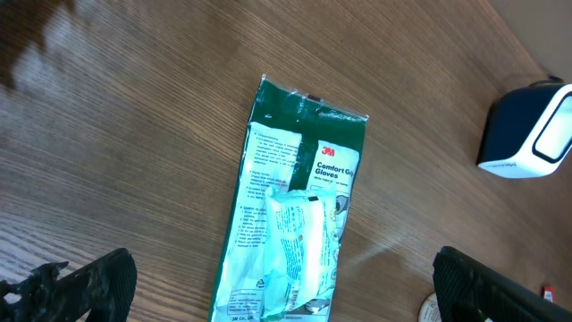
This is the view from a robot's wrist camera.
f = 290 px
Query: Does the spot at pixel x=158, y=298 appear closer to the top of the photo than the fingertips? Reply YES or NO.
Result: NO.
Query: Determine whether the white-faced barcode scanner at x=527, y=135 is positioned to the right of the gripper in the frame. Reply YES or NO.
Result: YES.
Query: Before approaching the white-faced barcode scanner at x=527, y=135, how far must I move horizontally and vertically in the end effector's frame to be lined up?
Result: Right 30.0 centimeters, down 5.5 centimeters.
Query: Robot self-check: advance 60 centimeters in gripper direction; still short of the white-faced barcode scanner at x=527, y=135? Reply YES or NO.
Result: NO.
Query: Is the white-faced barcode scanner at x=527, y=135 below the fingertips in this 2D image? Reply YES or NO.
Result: NO.
